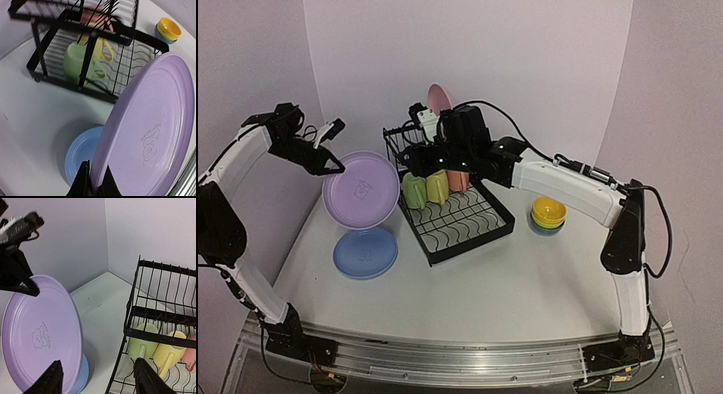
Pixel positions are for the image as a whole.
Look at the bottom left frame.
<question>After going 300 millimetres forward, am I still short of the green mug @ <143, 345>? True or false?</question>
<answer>false</answer>
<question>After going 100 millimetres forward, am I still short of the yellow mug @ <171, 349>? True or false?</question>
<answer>true</answer>
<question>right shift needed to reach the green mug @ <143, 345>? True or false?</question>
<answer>true</answer>
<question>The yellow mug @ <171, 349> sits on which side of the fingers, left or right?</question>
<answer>right</answer>
